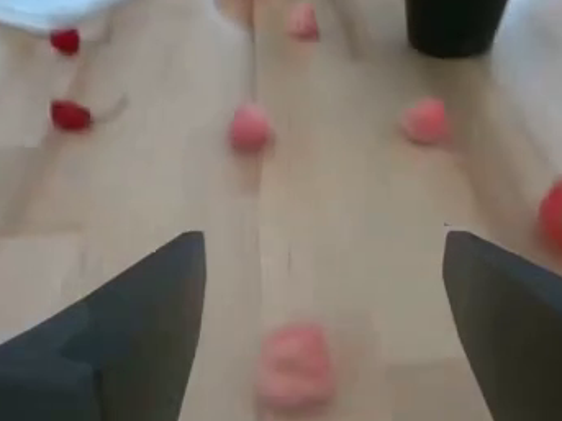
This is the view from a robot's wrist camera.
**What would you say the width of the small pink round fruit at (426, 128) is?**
The small pink round fruit at (426, 128) measures 2.5 cm across.

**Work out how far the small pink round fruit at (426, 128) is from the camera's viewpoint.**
From where the picture was taken, the small pink round fruit at (426, 128) is about 31.1 cm away.

